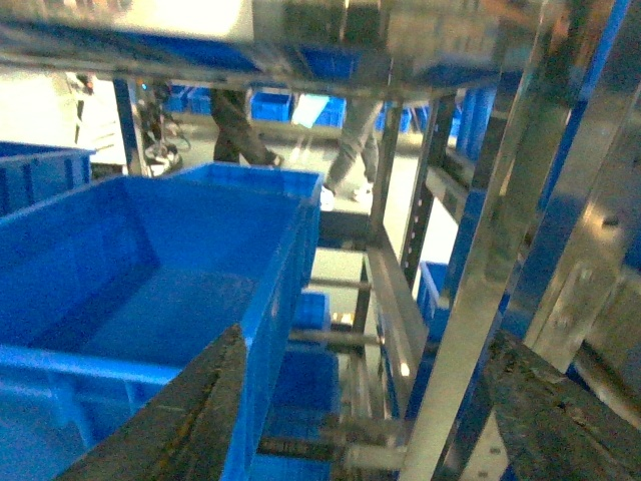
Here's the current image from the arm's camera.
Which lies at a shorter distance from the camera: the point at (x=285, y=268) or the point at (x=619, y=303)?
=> point at (x=619, y=303)
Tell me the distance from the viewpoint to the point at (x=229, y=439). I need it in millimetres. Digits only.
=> 90
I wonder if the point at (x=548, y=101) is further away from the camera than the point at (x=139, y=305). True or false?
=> false
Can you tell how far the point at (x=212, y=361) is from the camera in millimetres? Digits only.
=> 82
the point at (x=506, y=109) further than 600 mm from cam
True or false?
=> false
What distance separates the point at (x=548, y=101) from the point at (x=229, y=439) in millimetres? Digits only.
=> 266
